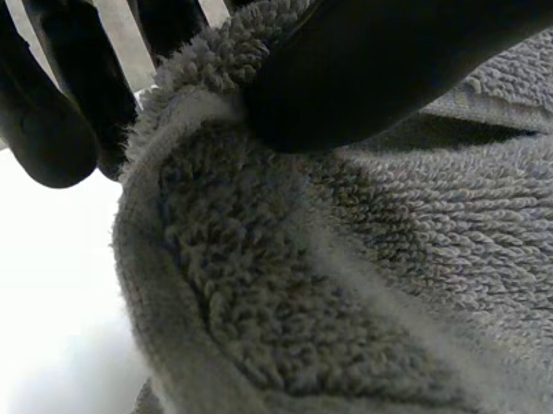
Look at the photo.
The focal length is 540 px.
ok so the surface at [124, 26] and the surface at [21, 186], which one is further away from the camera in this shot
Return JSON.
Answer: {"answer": "surface at [124, 26]"}
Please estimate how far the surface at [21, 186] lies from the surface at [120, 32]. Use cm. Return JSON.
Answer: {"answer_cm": 25.6}
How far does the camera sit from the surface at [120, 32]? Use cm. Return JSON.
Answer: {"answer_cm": 62.5}
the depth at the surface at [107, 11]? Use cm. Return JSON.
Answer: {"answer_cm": 61.1}
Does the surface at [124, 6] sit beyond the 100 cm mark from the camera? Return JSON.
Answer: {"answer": false}
